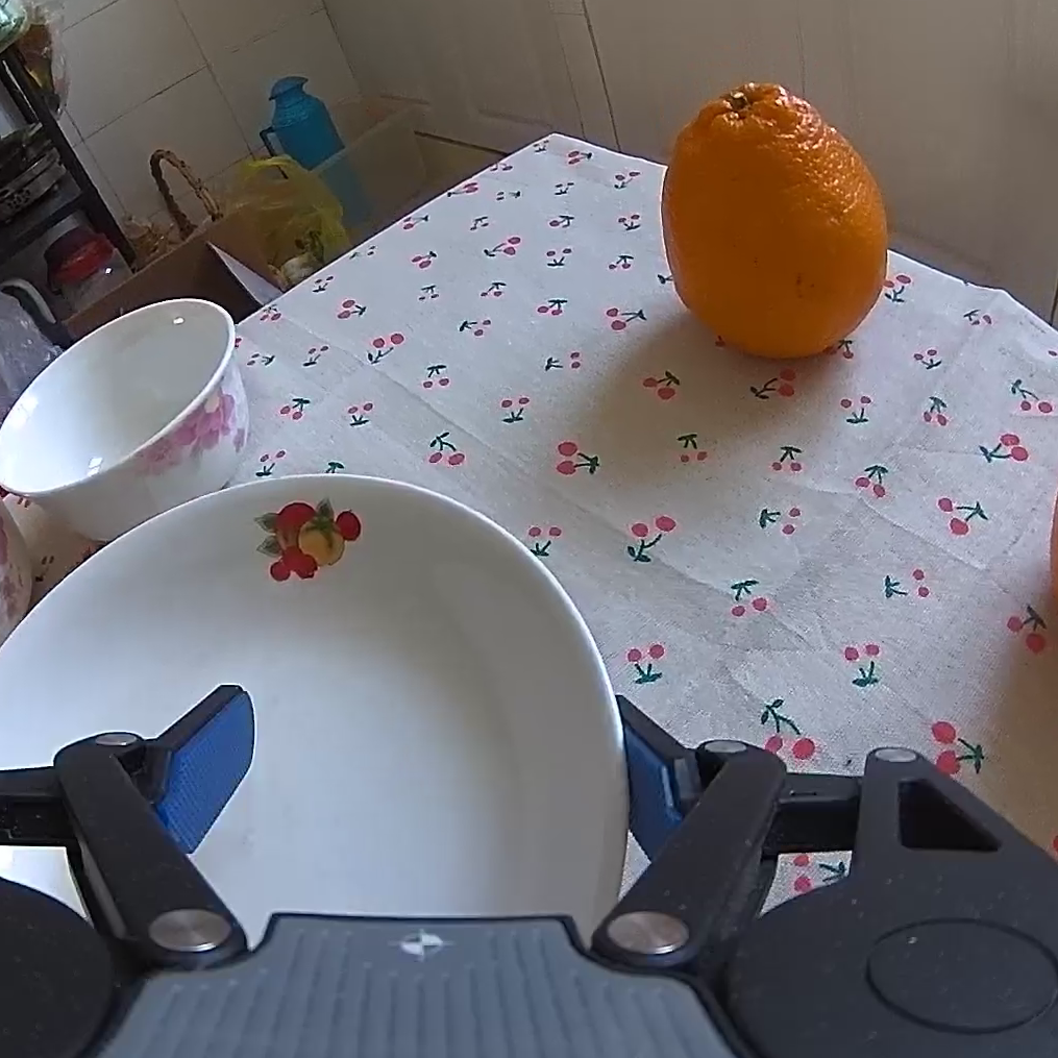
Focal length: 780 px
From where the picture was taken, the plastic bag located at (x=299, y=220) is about 49.6 inches away.
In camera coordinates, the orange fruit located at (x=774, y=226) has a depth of 8.1 inches.
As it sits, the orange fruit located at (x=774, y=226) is 3.5 inches tall.
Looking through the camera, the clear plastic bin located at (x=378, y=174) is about 62.5 inches away.
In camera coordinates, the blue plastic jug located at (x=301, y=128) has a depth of 58.3 inches.
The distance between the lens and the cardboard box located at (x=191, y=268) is 40.8 inches.
